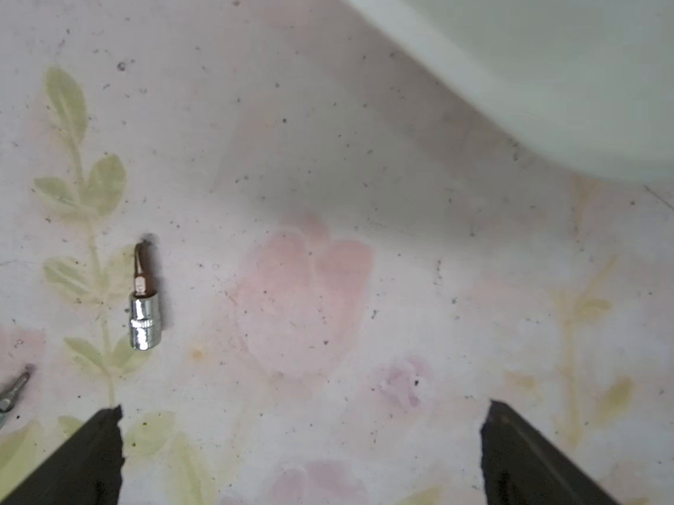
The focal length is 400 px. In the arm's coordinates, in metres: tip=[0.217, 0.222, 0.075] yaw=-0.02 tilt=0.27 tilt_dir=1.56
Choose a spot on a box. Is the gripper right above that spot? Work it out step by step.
Box: pixel (593, 9)
Where the gripper would land: (300, 302)
Gap right in the picture ≈ 0.094 m
Gap up in the picture ≈ 0.102 m
Picture right, in the arm's axes = (cos(yaw), sin(yaw)) = (cos(-0.02), sin(-0.02)) = (1.000, -0.020)
Picture up, in the arm's axes = (-sin(yaw), cos(yaw)) = (0.020, 1.000)
Move = gap right × picture right + gap up × picture up = 0.094 × (1.000, -0.020) + 0.102 × (0.020, 1.000) = (0.096, 0.100) m
Goal = tip + move = (0.217, 0.222) + (0.096, 0.100) = (0.313, 0.322) m
Distance to move = √(0.096² + 0.100²) = 0.139 m
Lined up (within 0.02 m)? 0.139 ≥ 0.02, so no
